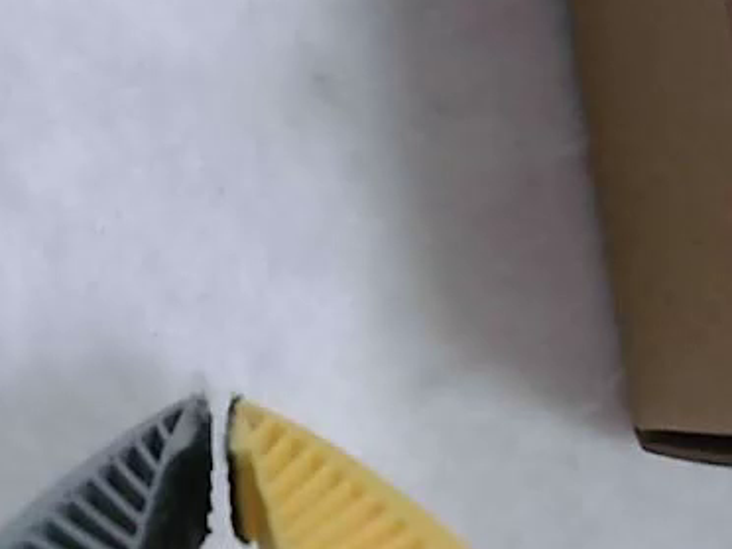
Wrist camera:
Camera distance of pixel <701, 154>? A rough figure will do. Use a full sentence.
Pixel <701, 154> lies at roughly 12 cm from the camera.
What's the straight distance from pixel <38, 487> over to pixel <701, 154>? A rough figure will do. Use a full sentence.
Measured point to point, pixel <38, 487> and pixel <701, 154> are 12 cm apart.
I want to know how far pixel <278, 99> is from the camera. A rough figure will do. Use a full sentence.
From where the picture was taken, pixel <278, 99> is about 17 cm away.
Which is the more distant of pixel <44, 191> and pixel <65, 542>? Use a full sentence.
Of the pair pixel <44, 191> and pixel <65, 542>, the one farther out is pixel <44, 191>.
Tell me if pixel <38, 487> is beyond 7 cm from the camera. Write 1 for yes and 0 for no.
1
depth from camera for pixel <239, 61>
A rough figure will do. Use a full sentence.
From where the picture was taken, pixel <239, 61> is about 17 cm away.
What distance is pixel <132, 520> from the camera at? A rough figure will do. Use a full sentence.
Looking through the camera, pixel <132, 520> is about 10 cm away.
Determine the distance from pixel <65, 542> to pixel <278, 99>. A rough figure will do. Use a full sentence.
The distance from pixel <65, 542> to pixel <278, 99> is 9 cm.
